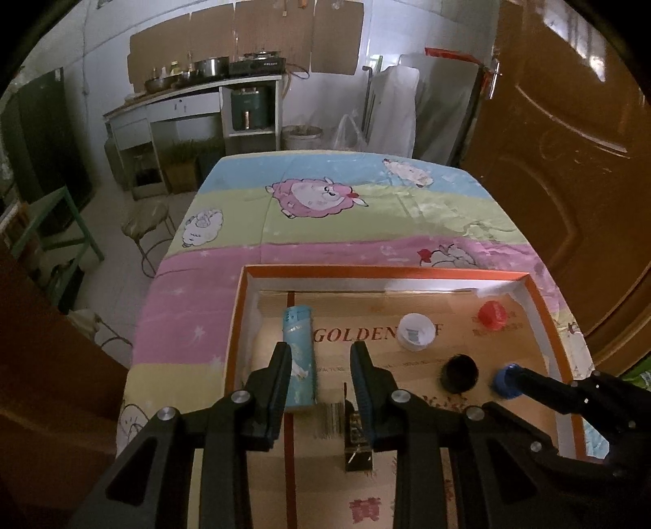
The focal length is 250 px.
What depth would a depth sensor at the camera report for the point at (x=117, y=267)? 103.7 cm
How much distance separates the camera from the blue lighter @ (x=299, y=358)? 16.3 cm
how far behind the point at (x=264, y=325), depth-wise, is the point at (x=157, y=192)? 125.0 cm
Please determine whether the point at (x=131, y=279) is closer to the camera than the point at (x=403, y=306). nope
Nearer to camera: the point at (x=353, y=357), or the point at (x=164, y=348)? the point at (x=353, y=357)
